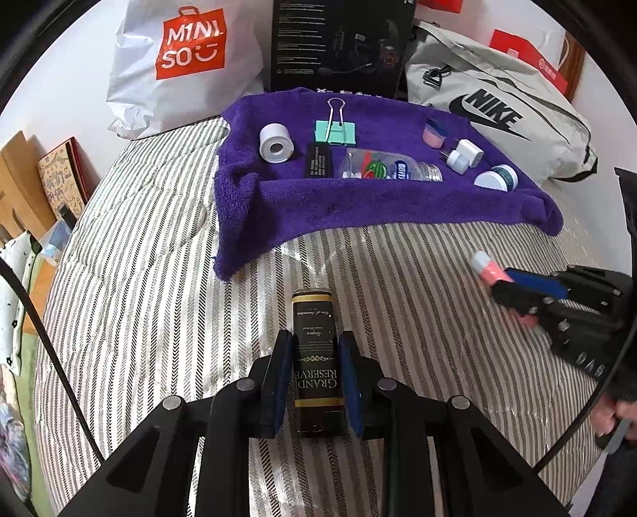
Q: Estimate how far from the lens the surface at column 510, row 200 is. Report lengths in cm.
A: 16.9 cm
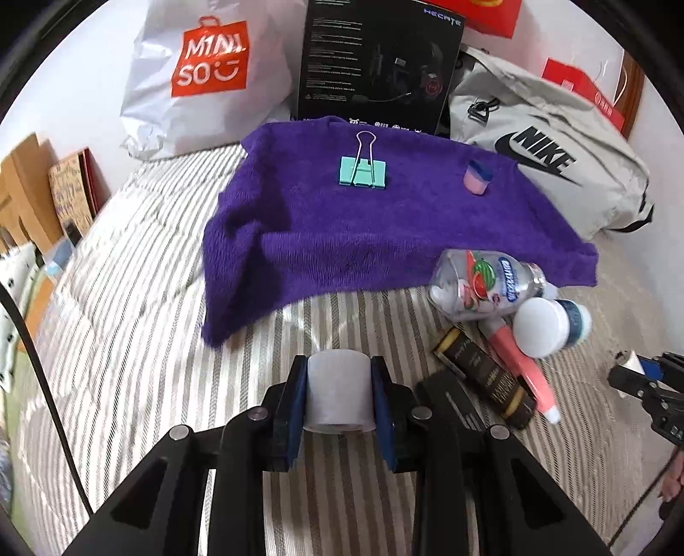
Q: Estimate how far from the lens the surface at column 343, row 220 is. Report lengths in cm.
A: 19.1 cm
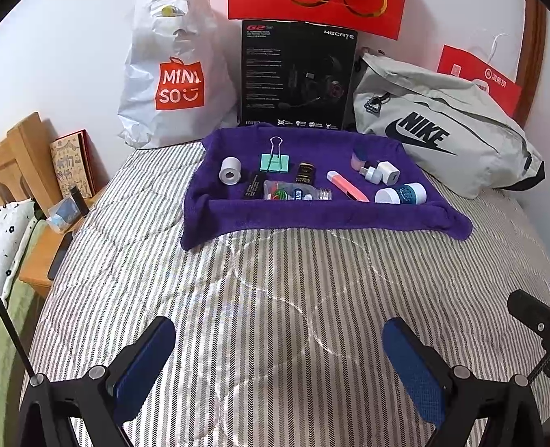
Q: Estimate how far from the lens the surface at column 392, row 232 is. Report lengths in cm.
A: 29.7 cm
